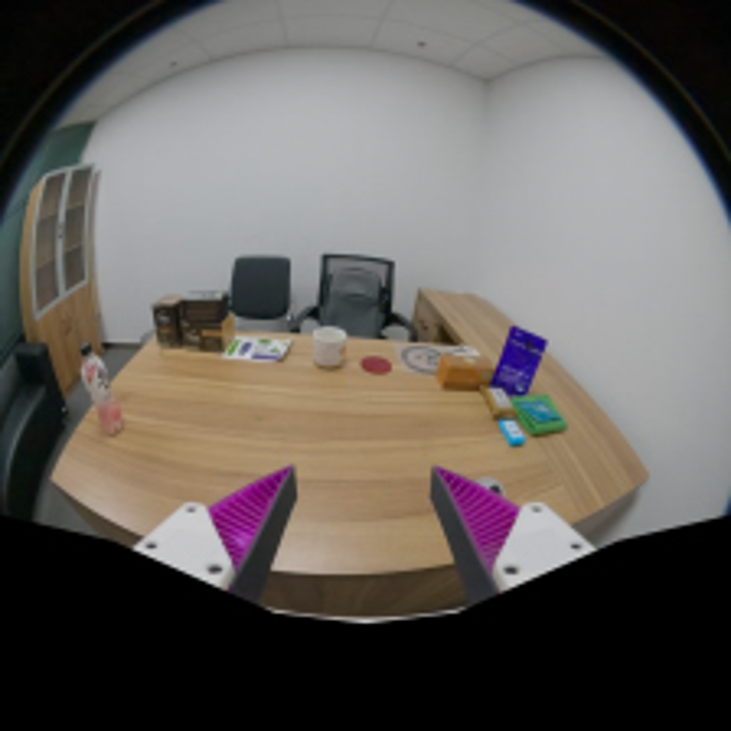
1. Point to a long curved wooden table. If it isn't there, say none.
column 311, row 442
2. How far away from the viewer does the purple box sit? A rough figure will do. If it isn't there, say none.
0.74 metres.
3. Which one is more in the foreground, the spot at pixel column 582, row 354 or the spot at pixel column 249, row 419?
The spot at pixel column 249, row 419.
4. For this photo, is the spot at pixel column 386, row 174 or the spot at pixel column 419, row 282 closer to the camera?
The spot at pixel column 386, row 174.
